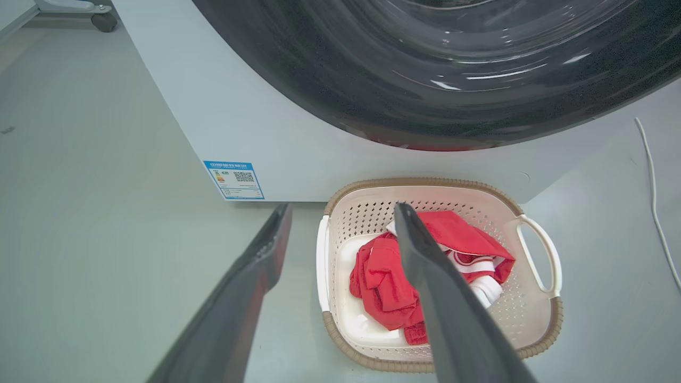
Who's closer to the camera, the laundry basket at (x=537, y=314) or point (x=176, y=205)?
Answer: laundry basket at (x=537, y=314)
What is the depth value of point (x=348, y=332), in cm?
Answer: 36.1
How far is point (x=301, y=169) from me, looking through this camera, in cm?
Answer: 39.3
What's the camera depth reading for point (x=418, y=34), in cm?
Answer: 23.6
How far does the camera sit from point (x=403, y=156), in cm?
Answer: 36.7
what is distance of point (x=422, y=178) to the camera
In cm, please.
Answer: 37.8
How far into the scene is point (x=130, y=306), counting from the camera, in cm?
Answer: 37.8
